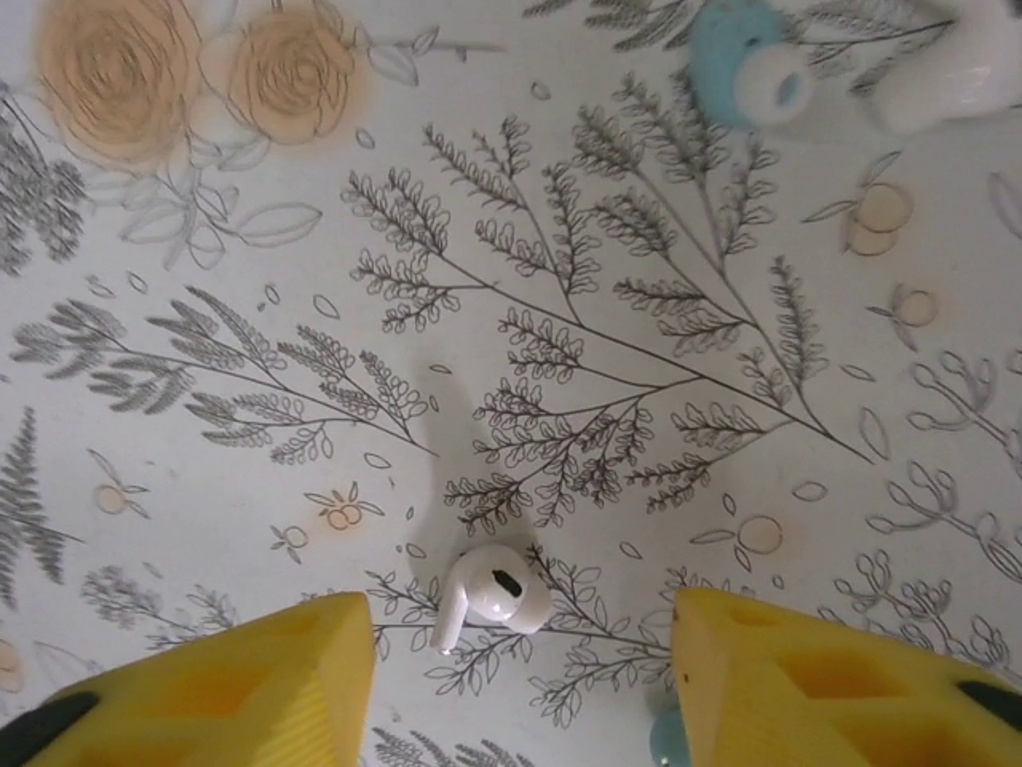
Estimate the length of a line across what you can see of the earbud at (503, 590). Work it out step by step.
Real size ≈ 2.5 cm
Edges: (439, 605), (542, 582)
Apparent size = √((542 − 439)² + (605 − 582)²) = 106 px
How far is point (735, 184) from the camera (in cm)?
12.0
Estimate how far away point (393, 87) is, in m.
0.127
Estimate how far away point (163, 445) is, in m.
0.154
